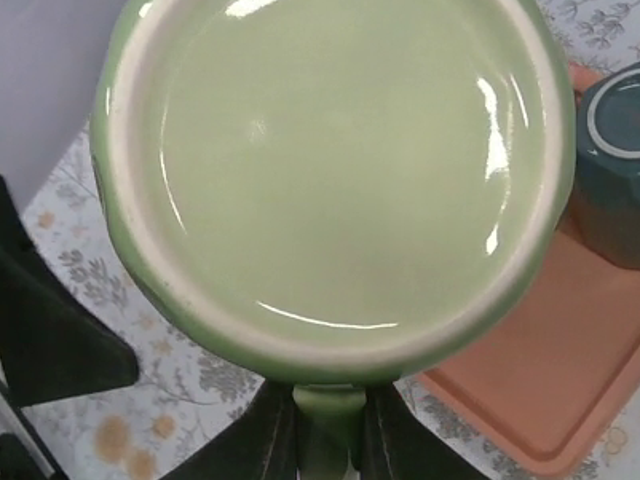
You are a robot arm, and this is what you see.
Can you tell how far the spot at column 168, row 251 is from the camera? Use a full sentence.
From the viewpoint of this photo, the spot at column 168, row 251 is 9.8 centimeters away.

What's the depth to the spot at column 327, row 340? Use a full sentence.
In camera coordinates, the spot at column 327, row 340 has a depth of 10.0 centimeters.

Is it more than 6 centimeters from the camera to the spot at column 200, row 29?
yes

